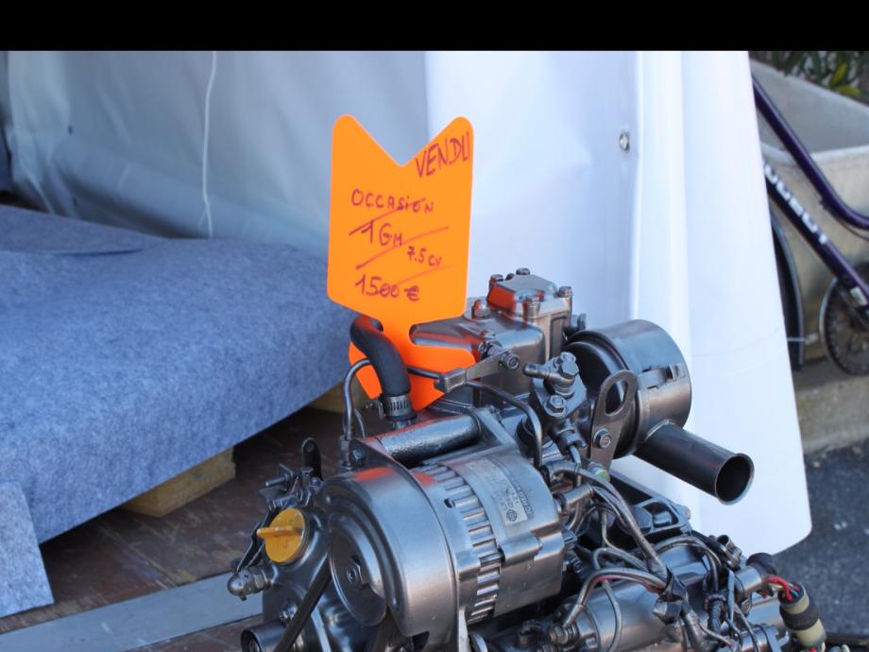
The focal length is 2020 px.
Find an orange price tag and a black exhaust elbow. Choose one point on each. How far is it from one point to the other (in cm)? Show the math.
Orange price tag: at (401, 240), depth ~ 165.4 cm
Black exhaust elbow: at (698, 462), depth ~ 162.6 cm
Gap in the image plane ~ 30.0 cm
Depth gap = 165.4 - 162.6 = 2.8 cm
Straight-line distance = sqrt(gap in the image plane**2 + depth gap**2) = sqrt(30.0**2 + 2.8**2) = 30.1 cm
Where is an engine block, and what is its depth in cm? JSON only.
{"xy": [534, 612], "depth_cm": 160.1}
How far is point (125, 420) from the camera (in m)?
2.06
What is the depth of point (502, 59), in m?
2.12
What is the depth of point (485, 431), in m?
1.58
